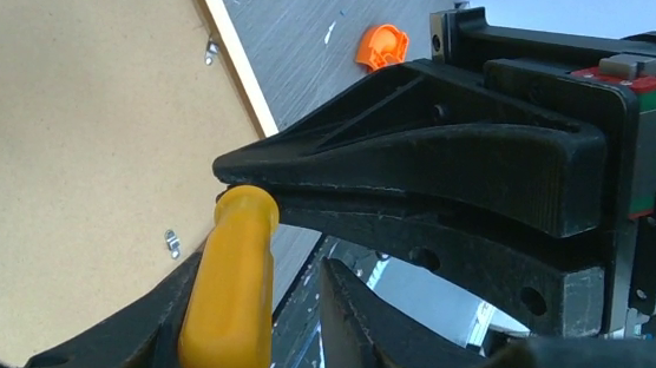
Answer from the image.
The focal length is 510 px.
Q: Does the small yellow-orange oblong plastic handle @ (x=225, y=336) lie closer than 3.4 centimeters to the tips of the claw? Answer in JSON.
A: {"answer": false}
